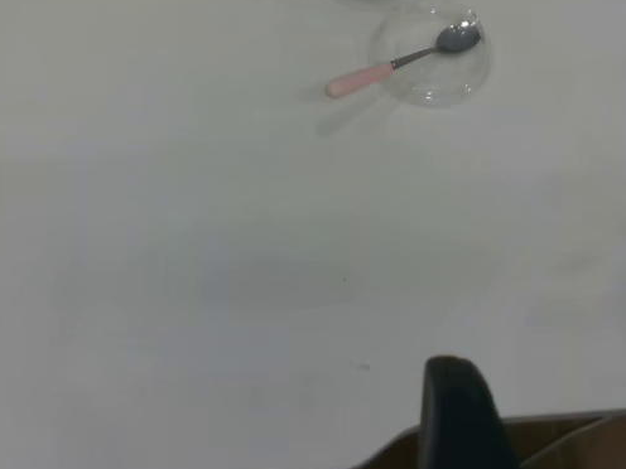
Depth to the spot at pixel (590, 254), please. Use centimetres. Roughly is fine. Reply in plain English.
51 centimetres or so.
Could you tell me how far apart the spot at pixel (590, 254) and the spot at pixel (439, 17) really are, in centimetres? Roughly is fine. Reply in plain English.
It's about 21 centimetres.
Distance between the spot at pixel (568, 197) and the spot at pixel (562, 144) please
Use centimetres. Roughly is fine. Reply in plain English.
About 4 centimetres.
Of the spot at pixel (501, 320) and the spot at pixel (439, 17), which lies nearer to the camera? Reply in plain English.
The spot at pixel (501, 320), it seems.
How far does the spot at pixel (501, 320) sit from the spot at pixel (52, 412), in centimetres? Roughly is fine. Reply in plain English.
Roughly 28 centimetres in a straight line.
